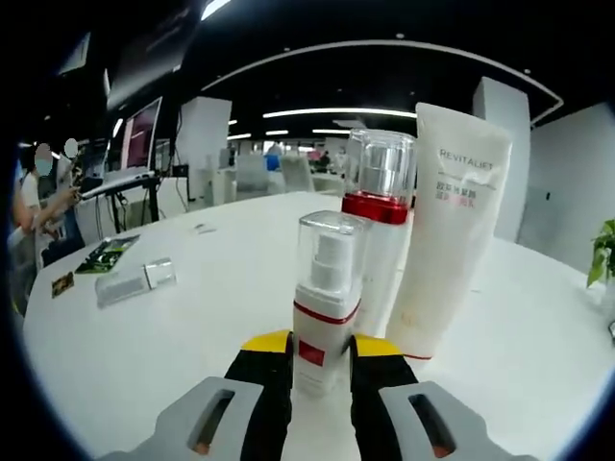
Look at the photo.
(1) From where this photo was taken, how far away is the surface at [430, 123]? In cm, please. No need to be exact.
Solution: 8 cm
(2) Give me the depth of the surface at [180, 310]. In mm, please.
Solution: 169 mm
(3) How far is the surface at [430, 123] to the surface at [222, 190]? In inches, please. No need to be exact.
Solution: 134 in
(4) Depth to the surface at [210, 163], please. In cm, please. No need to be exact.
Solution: 356 cm
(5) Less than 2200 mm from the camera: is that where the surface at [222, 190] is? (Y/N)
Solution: N
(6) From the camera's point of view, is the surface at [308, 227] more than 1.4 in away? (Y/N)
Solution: Y
